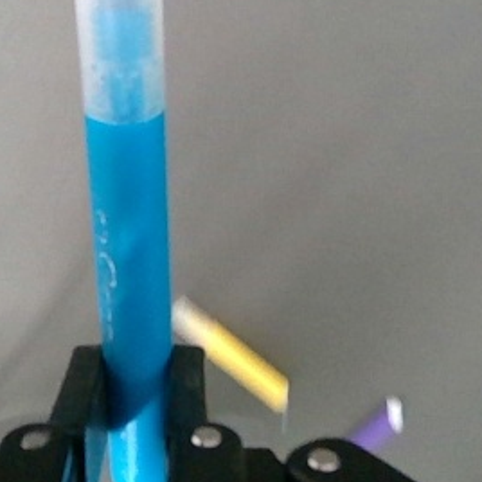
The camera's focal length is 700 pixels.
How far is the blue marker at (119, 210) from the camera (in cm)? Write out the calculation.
Physical size ≈ 1.5 cm
Edges: (90, 211), (167, 209)
Apparent size = √((167 - 90)² + (211 - 209)²) = 77 px
Depth = focal length × physical size / apparent size = 700 × 1.5 / 77 = 13.6 cm
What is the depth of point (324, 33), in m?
0.415
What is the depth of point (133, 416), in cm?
15.0
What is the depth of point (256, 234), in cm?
50.1
